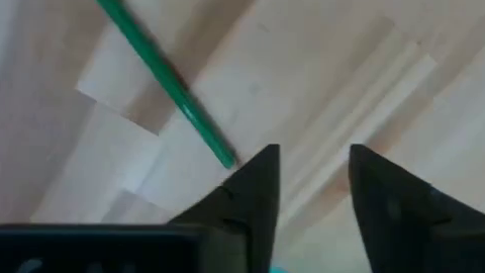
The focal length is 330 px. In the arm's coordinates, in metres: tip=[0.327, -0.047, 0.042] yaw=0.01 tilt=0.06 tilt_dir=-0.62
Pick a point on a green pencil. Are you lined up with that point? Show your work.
Green pencil: pixel (137, 44)
Going straight down, the gripper lands at: (305, 100)
Gap right in the image: about -0.075 m
Gap up in the image: about 0.030 m
Image right, in the arm's axes = (cos(yaw), sin(yaw)) = (cos(0.01), sin(0.01)) = (1.000, 0.010)
Image up, in the arm's axes = (-sin(yaw), cos(yaw)) = (-0.010, 1.000)
Move = gap right * image right + gap up * image up = -0.075 * (1.000, 0.010) + 0.030 * (-0.010, 1.000) = (-0.075, 0.029) m
Target = tip + move = (0.327, -0.047) + (-0.075, 0.029) = (0.252, -0.018) m
Length of the move = sqrt((-0.075)^2 + 0.029^2) = 0.080 m
Lined up (within 0.02 m)? 0.080 >= 0.02, so no
